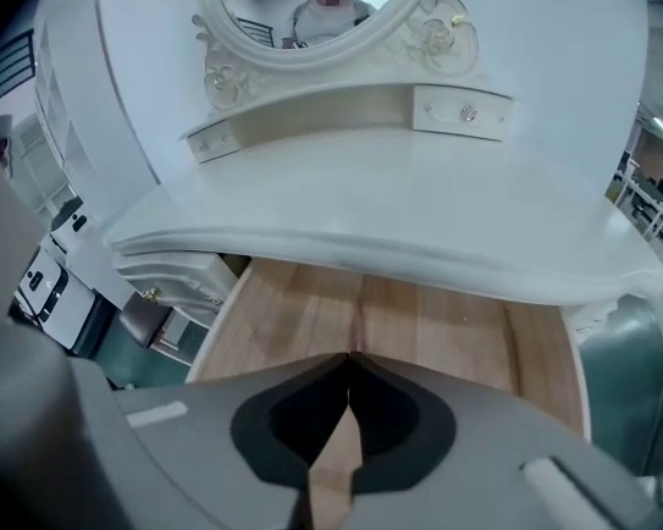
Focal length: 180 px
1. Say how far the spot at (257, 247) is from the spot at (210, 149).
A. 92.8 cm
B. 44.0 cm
B.
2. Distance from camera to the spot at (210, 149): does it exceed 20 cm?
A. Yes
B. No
A.
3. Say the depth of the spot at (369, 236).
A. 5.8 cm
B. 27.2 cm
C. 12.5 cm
C.
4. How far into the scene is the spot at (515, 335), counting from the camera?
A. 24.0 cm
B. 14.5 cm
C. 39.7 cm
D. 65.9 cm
B.
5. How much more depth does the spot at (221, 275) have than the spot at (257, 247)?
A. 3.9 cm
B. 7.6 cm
A.
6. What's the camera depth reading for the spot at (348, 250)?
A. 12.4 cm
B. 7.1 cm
A.
